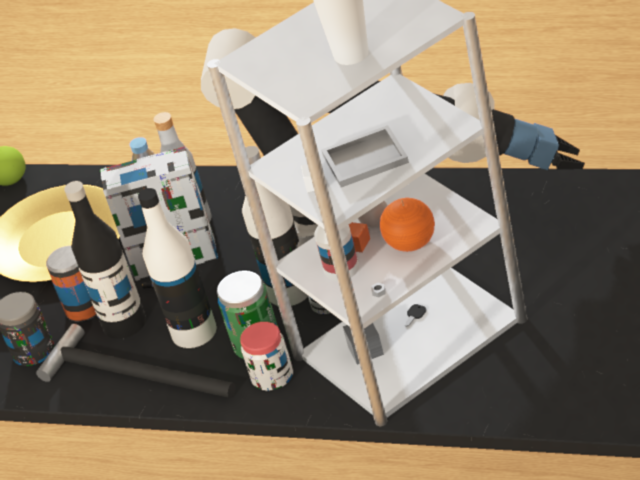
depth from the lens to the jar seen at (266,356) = 280 cm
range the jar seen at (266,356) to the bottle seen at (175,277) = 20 cm
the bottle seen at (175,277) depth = 287 cm
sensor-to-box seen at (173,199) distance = 302 cm
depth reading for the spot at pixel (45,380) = 297 cm
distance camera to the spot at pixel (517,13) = 510 cm
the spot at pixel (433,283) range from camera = 295 cm
